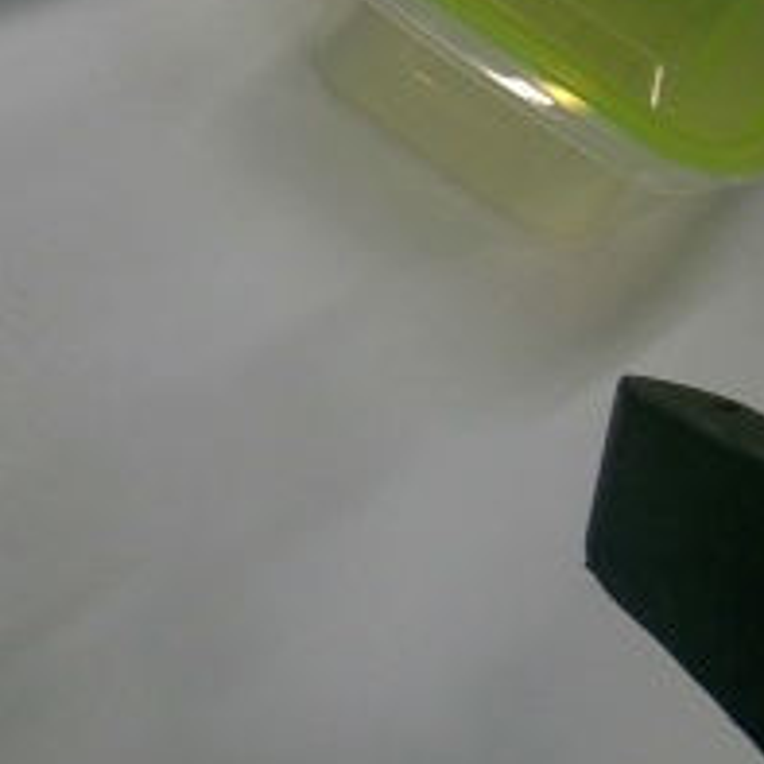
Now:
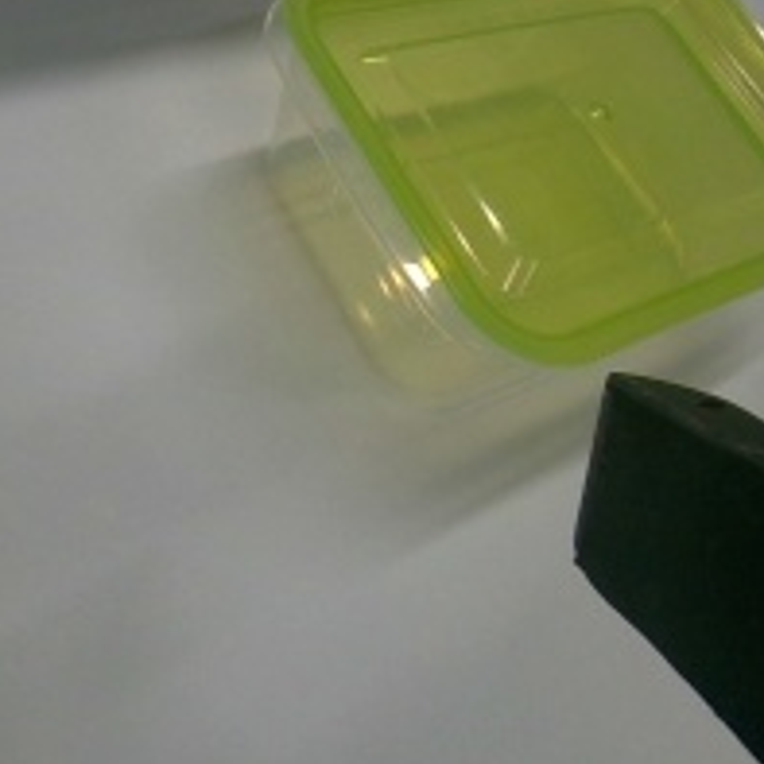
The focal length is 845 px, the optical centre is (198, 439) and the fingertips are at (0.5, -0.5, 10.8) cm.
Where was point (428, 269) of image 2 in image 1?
[573, 103]
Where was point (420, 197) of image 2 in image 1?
[526, 28]
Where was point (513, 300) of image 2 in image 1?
[675, 113]
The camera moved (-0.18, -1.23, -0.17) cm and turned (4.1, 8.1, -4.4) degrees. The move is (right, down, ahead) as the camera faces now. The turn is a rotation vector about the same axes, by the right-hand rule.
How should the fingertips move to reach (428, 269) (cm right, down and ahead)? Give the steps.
Match in image 1: (573, 103)
Lens distortion: small
Without the rotation = (573, 103) rotated by (-4.1, -8.1, 4.4) degrees = (451, 209)
Disparity in y = 209 - 269 = -60 px
Pixels from centre = 209 - 439 = -230 px
Depth = (focal length × move down - pixels from centre × move ahead) / disparity = (845 × (-1.23) - (-230) × (-0.17)) / (-60) = (-1039.35 - 39.1) / (-60) = -1078.45 / (-60) = 18.0 cm
Right of the camera = (x - centre x) × depth / focal length = (428 - 198) × 18.0 / 845 = 4.9 cm
Down from the camera = (y - centre y) × depth / focal length = (269 - 439) × 18.0 / 845 = -3.6 cm
From the fingertips = (right, down, depth) - fingertips = (4.9, -3.6, 18.0) - (0.5, -0.5, 10.8) = (4.4, -3.1, 7.2) cm
Between the fingers? no
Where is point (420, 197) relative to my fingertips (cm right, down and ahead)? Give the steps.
Match in image 1: (526, 28)
Lens distortion: small
Without the rotation = (526, 28) rotated by (-4.1, -8.1, 4.4) degrees = (413, 136)
Disparity in y = 136 - 197 = -61 px
Pixels from centre = 136 - 439 = -303 px
Depth = (focal length × move down - pixels from centre × move ahead) / disparity = (845 × (-1.23) - (-303) × (-0.17)) / (-61) = (-1039.35 - 51.51) / (-61) = -1090.86 / (-61) = 17.9 cm
Right of the camera = (x - centre x) × depth / focal length = (420 - 198) × 17.9 / 845 = 4.7 cm
Down from the camera = (y - centre y) × depth / focal length = (197 - 439) × 17.9 / 845 = -5.1 cm
From the fingertips = (right, down, depth) - fingertips = (4.7, -5.1, 17.9) - (0.5, -0.5, 10.8) = (4.2, -4.6, 7.1) cm
Between the fingers? no
